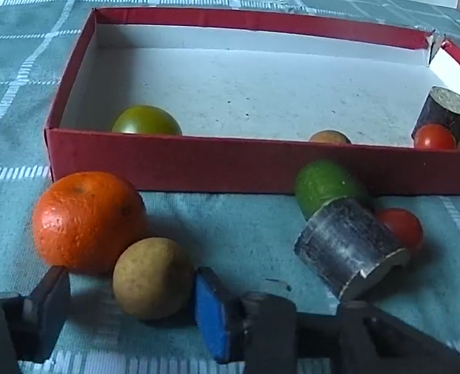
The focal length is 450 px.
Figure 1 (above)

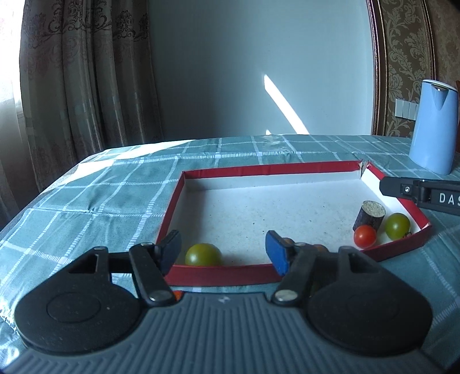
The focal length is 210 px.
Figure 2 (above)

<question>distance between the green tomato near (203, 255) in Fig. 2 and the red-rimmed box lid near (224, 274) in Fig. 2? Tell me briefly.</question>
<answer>Roughly 1.0 inches in a straight line.</answer>
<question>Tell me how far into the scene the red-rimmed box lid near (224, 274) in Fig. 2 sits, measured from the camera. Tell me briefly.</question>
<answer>Looks like 6.7 inches.</answer>
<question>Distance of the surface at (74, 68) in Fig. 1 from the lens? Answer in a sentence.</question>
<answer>The camera is 10.1 inches from the surface at (74, 68) in Fig. 1.</answer>
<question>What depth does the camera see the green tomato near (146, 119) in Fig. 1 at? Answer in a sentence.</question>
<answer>It's about 8.3 inches away.</answer>
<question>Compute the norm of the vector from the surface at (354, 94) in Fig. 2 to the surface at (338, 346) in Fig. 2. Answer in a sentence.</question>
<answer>The distance is about 45.8 inches.</answer>
